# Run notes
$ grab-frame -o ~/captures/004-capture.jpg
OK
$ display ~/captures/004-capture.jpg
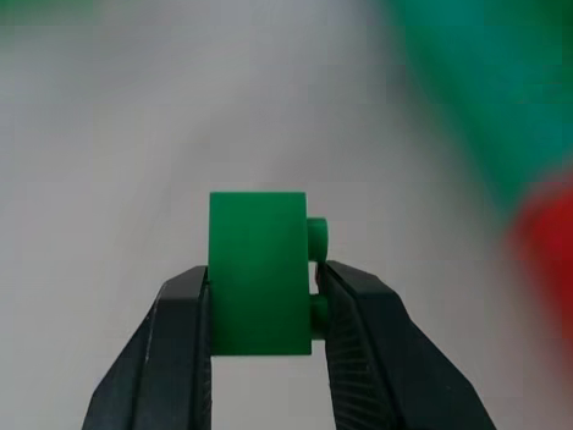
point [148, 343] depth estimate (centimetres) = 6.7
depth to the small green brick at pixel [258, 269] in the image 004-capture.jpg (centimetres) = 9.1
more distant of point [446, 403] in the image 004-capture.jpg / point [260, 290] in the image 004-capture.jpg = point [260, 290] in the image 004-capture.jpg
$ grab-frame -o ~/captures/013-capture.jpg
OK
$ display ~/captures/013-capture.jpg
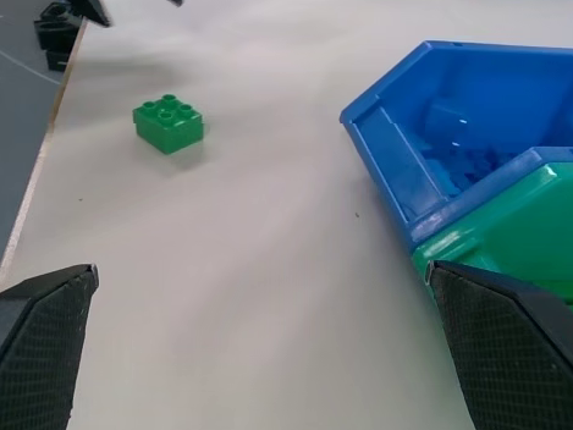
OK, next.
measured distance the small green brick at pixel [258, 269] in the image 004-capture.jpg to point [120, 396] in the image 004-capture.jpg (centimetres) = 3.7
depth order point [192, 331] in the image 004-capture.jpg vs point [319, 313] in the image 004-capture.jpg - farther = point [319, 313] in the image 004-capture.jpg
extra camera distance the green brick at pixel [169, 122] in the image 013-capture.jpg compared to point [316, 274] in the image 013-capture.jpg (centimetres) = 5.3
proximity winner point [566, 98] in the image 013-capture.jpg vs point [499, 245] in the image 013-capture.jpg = point [499, 245] in the image 013-capture.jpg
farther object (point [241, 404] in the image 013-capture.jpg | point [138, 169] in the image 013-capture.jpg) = point [138, 169] in the image 013-capture.jpg
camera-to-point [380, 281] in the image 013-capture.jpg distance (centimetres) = 23.8
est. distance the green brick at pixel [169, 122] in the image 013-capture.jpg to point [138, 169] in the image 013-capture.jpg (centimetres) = 3.4
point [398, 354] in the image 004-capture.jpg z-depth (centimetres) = 6.6
